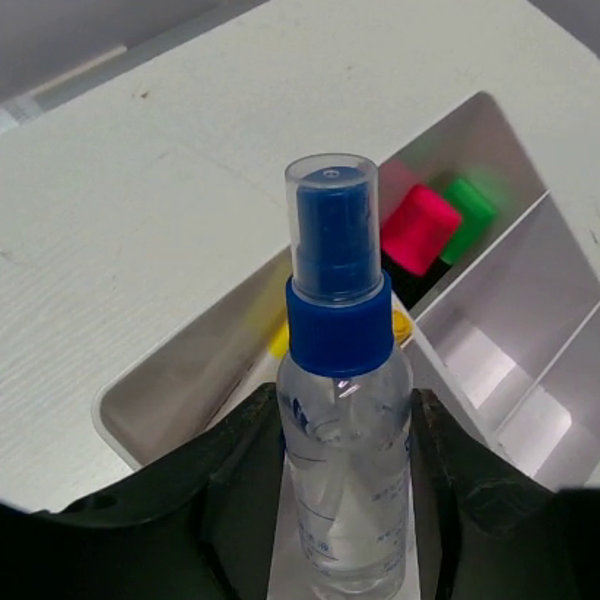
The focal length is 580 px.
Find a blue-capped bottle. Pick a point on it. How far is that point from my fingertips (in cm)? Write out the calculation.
Where the fingertips would meet: at (347, 400), depth ≈ 14.9 cm
Blue-capped bottle: at (345, 374), depth ≈ 12.0 cm
Ahead = object depth - fingertip depth = 12.0 - 14.9 = -2.9 cm
Right of the fingertips ≈ 0.0 cm
Down from the fingertips ≈ -0.9 cm
Total distance = sqrt(ahead^2 + right^2 + down^2) = sqrt((-2.9)^2 + 0.0^2 + (-0.9)^2) = 3.0 cm
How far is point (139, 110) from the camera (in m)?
0.355
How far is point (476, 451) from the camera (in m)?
0.098
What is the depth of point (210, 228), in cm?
33.2
